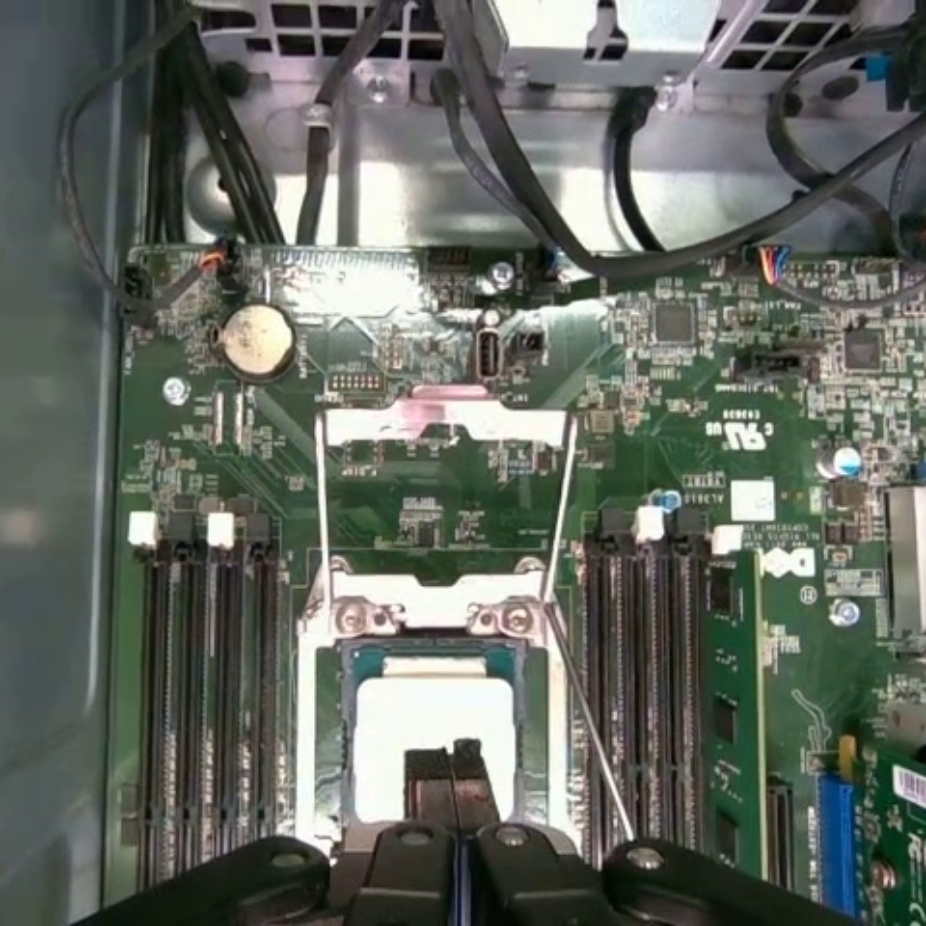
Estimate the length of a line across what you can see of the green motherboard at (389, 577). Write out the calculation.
Actual span ≈ 22.6 cm
Edges: (114, 570), (891, 590)
Span in the image = √((891 - 114)² + (590 - 570)²) = 777 px
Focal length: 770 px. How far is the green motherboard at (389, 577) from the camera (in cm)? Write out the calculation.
Distance from the camera = focal length × actual span / span in the image = 770 × 22.6 / 777 = 22.4 cm
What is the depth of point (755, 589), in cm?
19.0
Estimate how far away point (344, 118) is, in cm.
24.5
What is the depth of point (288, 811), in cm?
21.1
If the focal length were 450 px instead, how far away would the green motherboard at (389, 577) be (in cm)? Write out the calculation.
Distance from the camera = focal length × actual span / span in the image = 450 × 22.6 / 777 = 13.1 cm
